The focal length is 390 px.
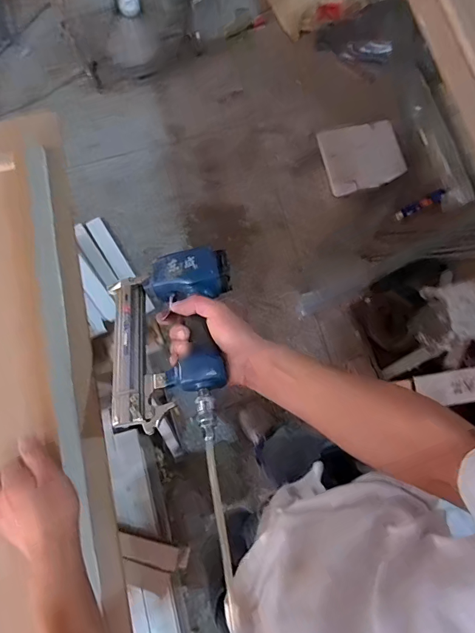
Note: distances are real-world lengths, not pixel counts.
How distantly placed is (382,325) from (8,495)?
132.7 cm

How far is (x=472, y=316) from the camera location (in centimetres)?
68.1

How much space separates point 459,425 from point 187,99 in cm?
177.7

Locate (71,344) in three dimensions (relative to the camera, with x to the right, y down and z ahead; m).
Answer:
(-0.245, 0.041, 0.573)

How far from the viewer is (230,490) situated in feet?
4.47

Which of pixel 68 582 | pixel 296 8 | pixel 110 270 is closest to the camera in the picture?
pixel 68 582

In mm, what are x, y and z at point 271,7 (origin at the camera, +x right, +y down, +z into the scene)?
(156, -1402, 1757)

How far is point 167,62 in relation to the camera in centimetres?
168.8

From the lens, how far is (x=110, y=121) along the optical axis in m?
1.81

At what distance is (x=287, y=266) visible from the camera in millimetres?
1554

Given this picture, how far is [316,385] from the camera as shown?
17.77 inches

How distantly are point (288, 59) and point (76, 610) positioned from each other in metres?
2.10

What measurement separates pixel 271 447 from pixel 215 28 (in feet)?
6.16

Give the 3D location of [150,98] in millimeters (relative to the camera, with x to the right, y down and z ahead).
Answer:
(-397, -995, 1764)

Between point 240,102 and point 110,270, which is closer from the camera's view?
point 110,270

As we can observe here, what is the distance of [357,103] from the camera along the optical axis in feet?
6.13

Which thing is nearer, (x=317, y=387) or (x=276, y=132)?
(x=317, y=387)

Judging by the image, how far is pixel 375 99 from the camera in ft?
5.94

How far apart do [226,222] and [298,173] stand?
381 millimetres

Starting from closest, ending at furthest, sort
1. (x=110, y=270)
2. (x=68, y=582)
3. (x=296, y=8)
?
(x=68, y=582)
(x=110, y=270)
(x=296, y=8)

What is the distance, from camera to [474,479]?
323 millimetres

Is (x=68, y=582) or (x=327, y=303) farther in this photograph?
(x=327, y=303)

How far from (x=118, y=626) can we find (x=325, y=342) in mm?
1171
